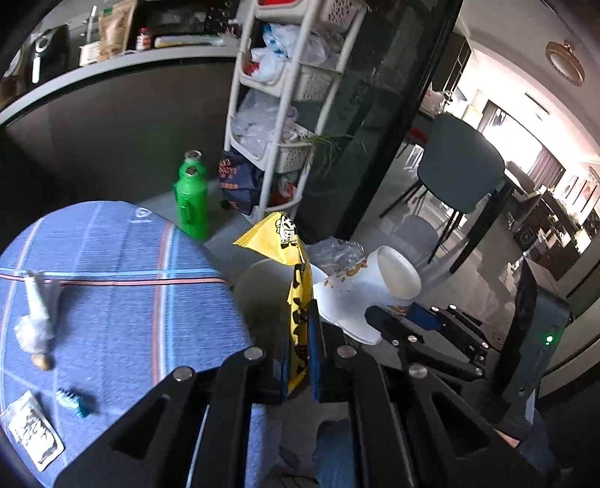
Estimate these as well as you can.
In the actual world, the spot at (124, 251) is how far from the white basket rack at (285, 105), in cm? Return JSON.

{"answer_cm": 58.8}

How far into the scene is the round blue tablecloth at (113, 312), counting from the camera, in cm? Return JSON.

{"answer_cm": 19.8}

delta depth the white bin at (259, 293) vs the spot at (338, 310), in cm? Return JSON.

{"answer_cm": 28.3}

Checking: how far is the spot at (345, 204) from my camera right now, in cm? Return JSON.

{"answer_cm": 88.6}

